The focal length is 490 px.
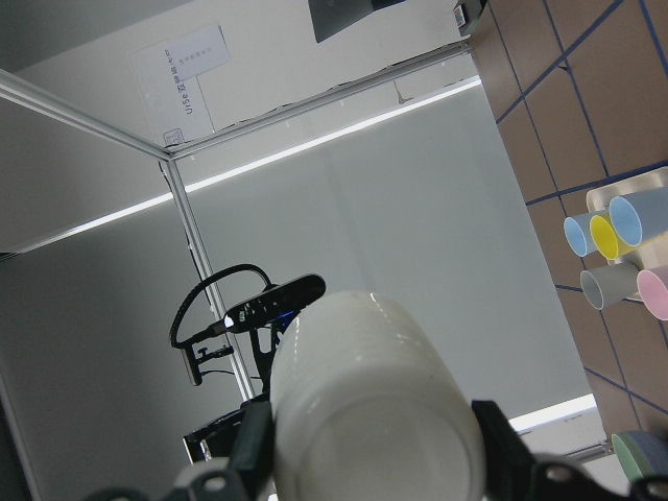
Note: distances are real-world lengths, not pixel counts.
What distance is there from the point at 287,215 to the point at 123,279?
92.6 cm

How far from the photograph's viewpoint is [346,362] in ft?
0.436

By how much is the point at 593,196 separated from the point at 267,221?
1.800m

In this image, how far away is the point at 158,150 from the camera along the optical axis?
1338mm

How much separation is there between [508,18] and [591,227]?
0.507m

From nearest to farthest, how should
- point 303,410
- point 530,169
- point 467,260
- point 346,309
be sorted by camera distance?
point 303,410 < point 346,309 < point 530,169 < point 467,260

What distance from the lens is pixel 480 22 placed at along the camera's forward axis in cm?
119.7

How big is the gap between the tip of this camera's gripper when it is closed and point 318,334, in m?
0.034

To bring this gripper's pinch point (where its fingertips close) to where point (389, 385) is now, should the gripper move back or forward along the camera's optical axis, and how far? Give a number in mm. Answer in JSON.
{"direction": "back", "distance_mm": 34}

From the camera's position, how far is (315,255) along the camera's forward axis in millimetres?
2504

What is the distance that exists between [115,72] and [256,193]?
1.019m

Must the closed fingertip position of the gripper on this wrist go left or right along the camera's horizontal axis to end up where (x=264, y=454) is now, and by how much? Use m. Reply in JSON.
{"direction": "left", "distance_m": 0.031}

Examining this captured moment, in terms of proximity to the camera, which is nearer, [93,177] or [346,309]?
[346,309]

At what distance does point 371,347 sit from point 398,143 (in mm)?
2409

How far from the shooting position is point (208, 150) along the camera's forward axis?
1.456m

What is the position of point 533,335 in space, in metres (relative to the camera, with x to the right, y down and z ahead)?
(0.981, 0.422, 2.409)

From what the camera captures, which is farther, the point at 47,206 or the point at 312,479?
the point at 47,206

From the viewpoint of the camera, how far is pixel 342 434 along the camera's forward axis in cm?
12.7

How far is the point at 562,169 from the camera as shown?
3.403 feet

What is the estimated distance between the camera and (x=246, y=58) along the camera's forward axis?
2.548m

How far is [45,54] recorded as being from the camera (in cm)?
263.7

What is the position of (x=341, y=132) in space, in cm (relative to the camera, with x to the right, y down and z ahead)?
(2.9, -60.6, 248.1)

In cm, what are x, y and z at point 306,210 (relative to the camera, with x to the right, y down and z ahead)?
(-15.4, -20.8, 250.5)

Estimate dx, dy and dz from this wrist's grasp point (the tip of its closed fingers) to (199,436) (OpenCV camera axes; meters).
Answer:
(-0.094, 0.055, 0.132)

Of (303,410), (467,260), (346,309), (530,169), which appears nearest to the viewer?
(303,410)

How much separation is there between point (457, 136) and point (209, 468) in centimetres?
248.3
